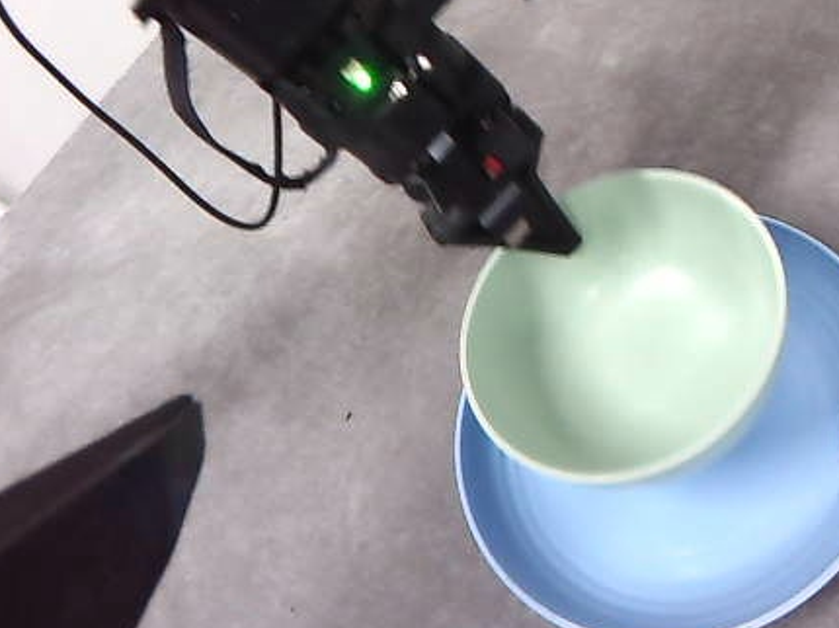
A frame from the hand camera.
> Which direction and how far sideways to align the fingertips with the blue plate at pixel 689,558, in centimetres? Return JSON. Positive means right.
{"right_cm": 6.6}
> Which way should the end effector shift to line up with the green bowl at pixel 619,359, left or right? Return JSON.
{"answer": "right"}
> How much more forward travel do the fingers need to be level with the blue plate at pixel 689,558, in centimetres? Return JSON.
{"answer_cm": 17.9}
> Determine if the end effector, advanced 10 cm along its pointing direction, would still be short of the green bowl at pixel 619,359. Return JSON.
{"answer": true}
